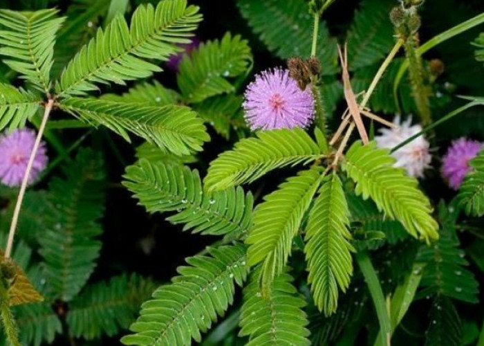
The green leaflet at <72, 226> and the hairy stem at <25, 178> are 6 centimeters apart.
The purple flower at <277, 102> lies at roughly 26 centimeters from the camera.
Of the white flower at <409, 151> and the hairy stem at <25, 178>, the one with the larger depth is the white flower.
The distance of the white flower at <409, 151> from the purple flower at <277, 102> is about 6 centimeters.
The scene depth at the green leaflet at <72, 226> is 31 centimeters.
